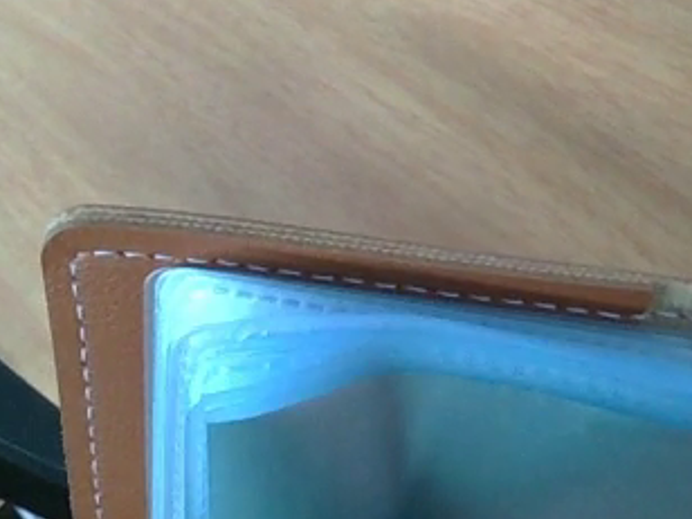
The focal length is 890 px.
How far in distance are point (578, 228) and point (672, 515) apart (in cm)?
16.1

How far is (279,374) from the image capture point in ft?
0.298

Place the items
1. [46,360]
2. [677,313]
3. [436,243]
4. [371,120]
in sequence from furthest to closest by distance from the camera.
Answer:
[46,360] > [371,120] > [436,243] > [677,313]

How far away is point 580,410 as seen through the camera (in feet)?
0.290

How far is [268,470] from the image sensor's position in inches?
3.76

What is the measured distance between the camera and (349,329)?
88 millimetres

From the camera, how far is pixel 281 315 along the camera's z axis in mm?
88

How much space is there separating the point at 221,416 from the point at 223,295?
0.014m

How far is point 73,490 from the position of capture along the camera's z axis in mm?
105

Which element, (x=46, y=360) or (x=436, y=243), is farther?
(x=46, y=360)

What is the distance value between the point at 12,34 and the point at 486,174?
0.253m

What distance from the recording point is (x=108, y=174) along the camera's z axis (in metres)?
0.354

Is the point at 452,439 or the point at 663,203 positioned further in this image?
the point at 663,203

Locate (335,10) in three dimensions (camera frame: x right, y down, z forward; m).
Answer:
(-0.004, -0.085, 0.307)

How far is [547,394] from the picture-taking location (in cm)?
8.8

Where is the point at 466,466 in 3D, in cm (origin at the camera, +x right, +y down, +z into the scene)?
(1.3, 2.2, 9.5)

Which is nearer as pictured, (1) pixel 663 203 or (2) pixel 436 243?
(1) pixel 663 203

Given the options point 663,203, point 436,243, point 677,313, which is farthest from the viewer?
point 436,243

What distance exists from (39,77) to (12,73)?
2.0 centimetres

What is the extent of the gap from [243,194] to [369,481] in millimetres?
226

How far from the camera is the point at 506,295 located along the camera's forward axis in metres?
0.084

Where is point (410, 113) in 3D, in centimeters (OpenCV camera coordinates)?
(2.0, -4.6, 28.4)
